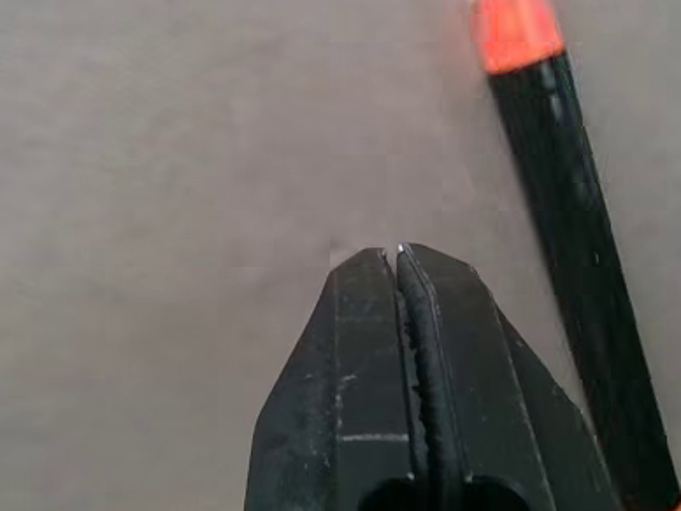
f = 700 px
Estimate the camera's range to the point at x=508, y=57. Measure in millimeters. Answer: 114
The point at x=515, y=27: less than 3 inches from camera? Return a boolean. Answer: false
